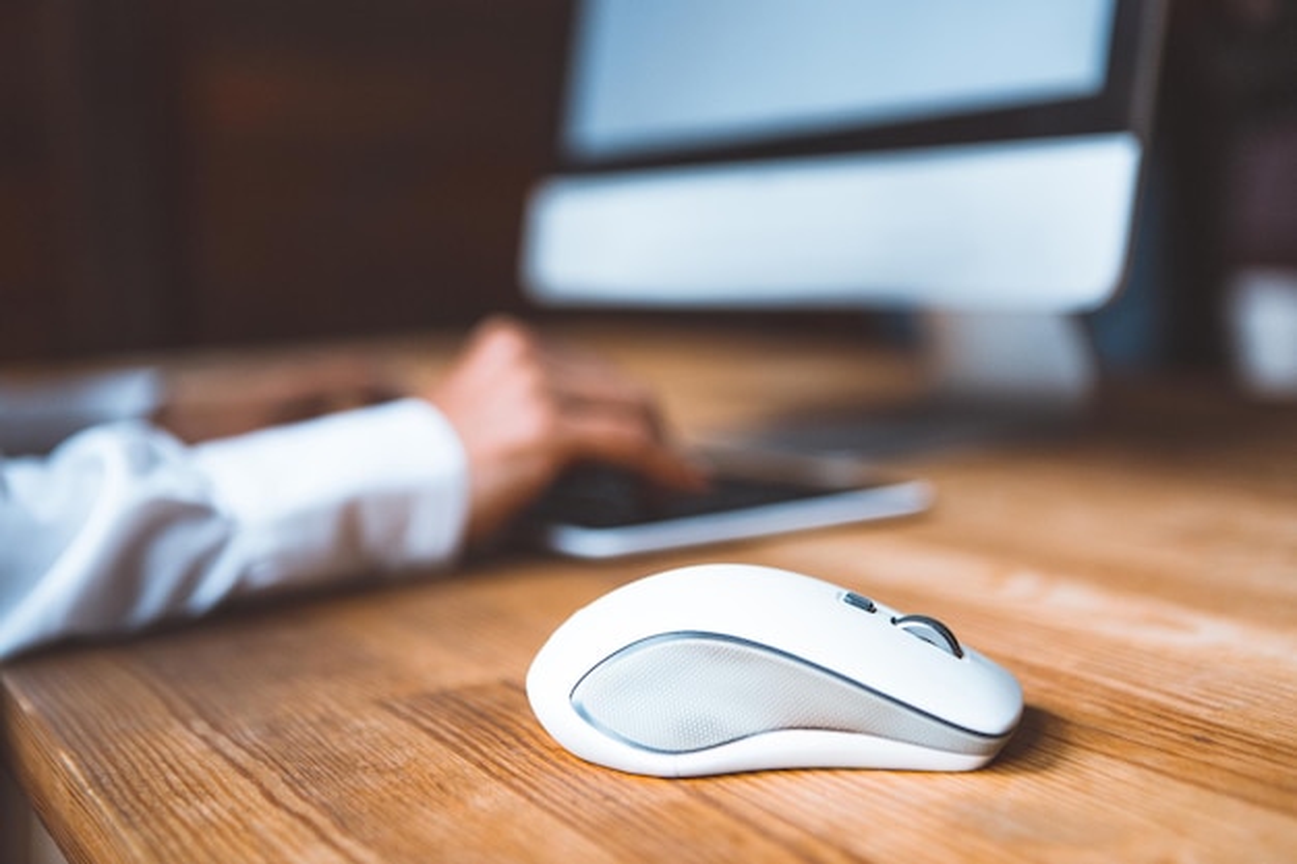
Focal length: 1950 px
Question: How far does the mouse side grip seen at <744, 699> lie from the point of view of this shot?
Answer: around 15.6 inches

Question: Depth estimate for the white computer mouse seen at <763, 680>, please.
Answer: around 15.5 inches

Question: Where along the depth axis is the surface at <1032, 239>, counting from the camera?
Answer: around 23.2 inches

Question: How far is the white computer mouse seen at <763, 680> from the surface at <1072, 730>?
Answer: around 2.9 inches

